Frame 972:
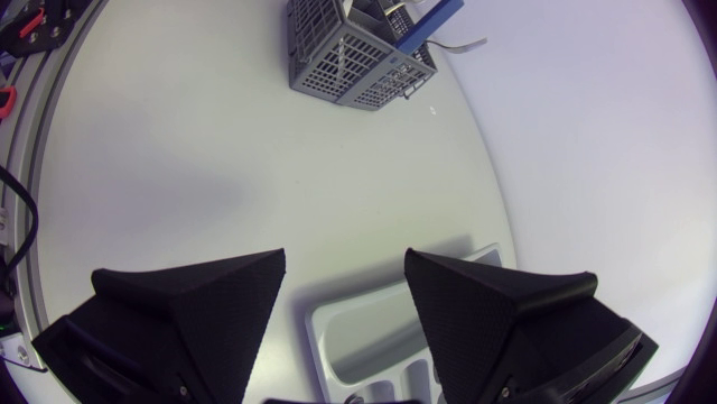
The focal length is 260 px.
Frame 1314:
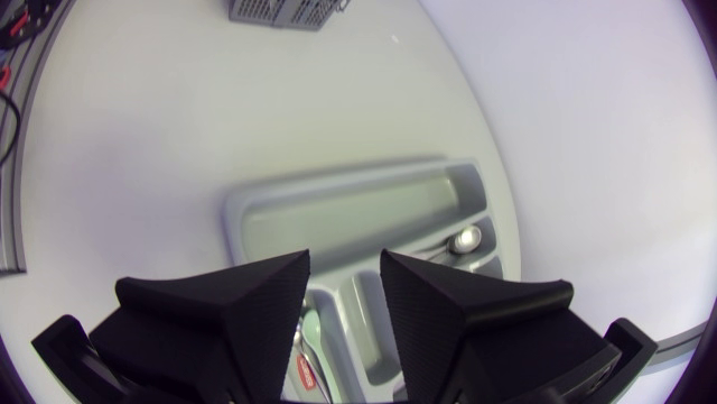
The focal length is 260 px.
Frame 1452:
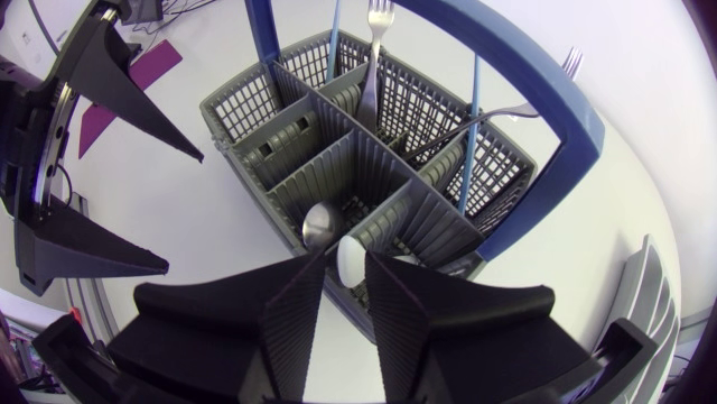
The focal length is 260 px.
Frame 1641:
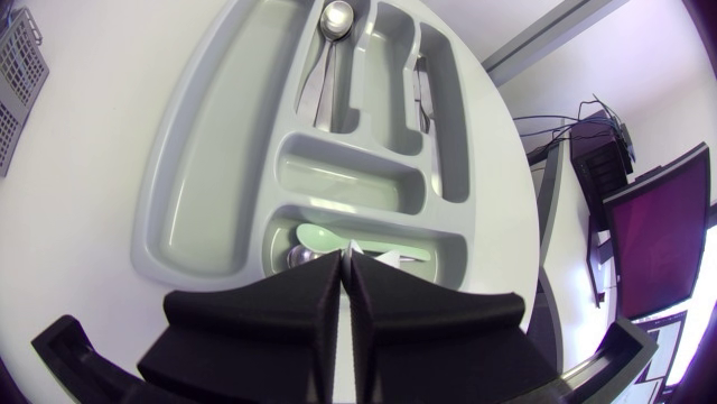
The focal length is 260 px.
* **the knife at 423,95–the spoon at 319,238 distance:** 23cm
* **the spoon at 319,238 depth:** 19cm
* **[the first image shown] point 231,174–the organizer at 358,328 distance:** 20cm
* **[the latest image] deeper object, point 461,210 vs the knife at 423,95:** The knife at 423,95
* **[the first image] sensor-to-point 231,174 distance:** 22cm
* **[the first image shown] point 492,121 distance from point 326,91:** 58cm
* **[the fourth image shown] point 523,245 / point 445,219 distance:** 24cm
